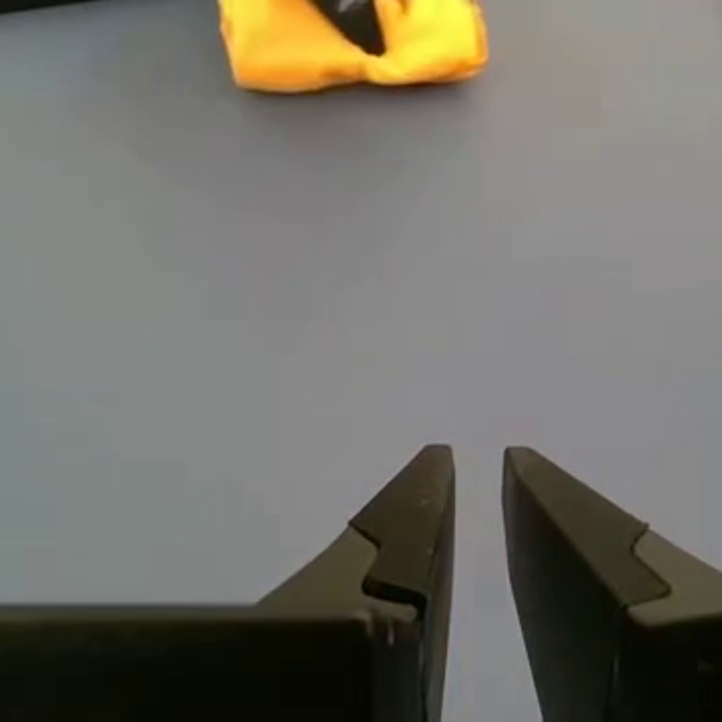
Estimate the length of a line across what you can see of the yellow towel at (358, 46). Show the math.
Actual span: about 16.2 cm
Edges: (225, 46), (486, 46)
Span in pixels = 486 - 225 = 261 px
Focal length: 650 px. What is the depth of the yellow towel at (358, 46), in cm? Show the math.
Depth = focal length * actual span / span in pixels = 650 * 16.2 / 261 = 40.3 cm
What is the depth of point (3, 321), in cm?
31.3
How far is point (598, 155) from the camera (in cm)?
40.5
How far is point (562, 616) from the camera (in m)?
0.075
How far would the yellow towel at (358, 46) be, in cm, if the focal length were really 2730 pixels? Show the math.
Depth = focal length * actual span / span in pixels = 2730 * 16.2 / 261 = 169.4 cm
